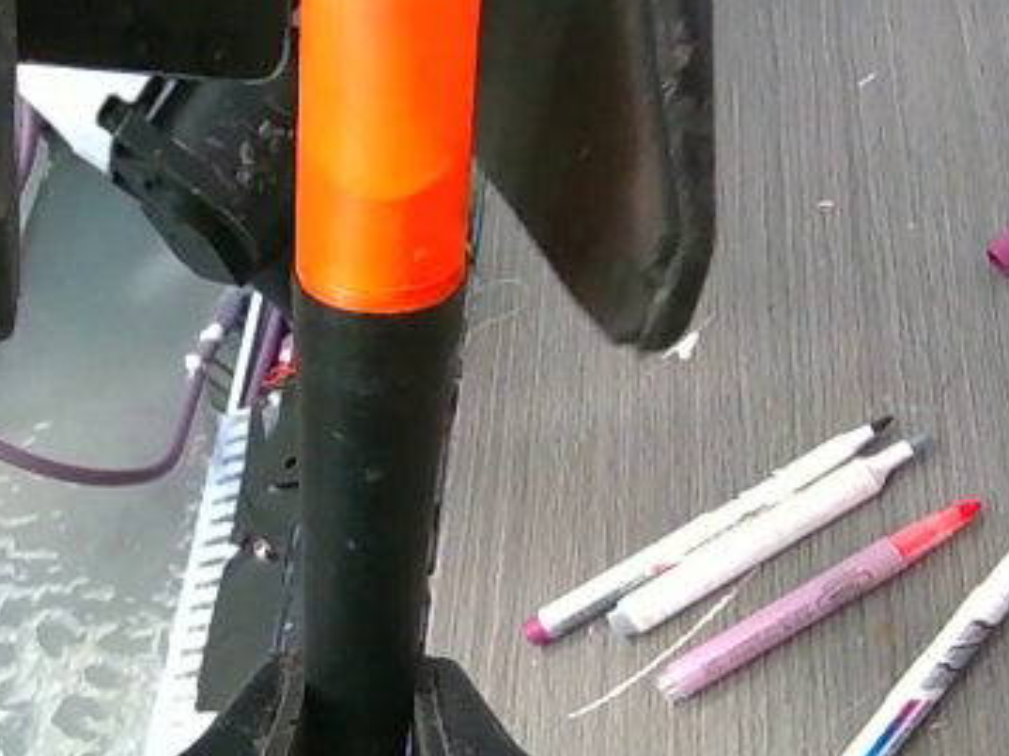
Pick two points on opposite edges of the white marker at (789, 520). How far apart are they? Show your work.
Physical size ≈ 11.0 cm
Edges: (613, 627), (927, 438)
Size in pixels = √((927 − 613)² + (627 − 438)²) = 366 px
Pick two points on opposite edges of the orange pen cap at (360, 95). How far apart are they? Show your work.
Physical size ≈ 1.4 cm
Edges: (300, 94), (472, 98)
Size in pixels = √((472 − 300)² + (98 − 94)²) = 172 px
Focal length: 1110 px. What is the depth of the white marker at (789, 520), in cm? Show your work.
Depth = focal length × physical size ÷ size in pixels = 1110 × 11.0 ÷ 366 = 33.4 cm
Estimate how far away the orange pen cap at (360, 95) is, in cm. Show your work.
Depth = focal length × physical size ÷ size in pixels = 1110 × 1.4 ÷ 172 = 9.0 cm
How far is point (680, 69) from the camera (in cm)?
10.1
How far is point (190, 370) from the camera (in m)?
0.574
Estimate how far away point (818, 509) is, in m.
0.339
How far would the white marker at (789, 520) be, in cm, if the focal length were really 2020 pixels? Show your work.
Depth = focal length × physical size ÷ size in pixels = 2020 × 11.0 ÷ 366 = 60.7 cm
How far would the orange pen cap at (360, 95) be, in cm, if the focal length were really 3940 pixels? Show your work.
Depth = focal length × physical size ÷ size in pixels = 3940 × 1.4 ÷ 172 = 32.1 cm
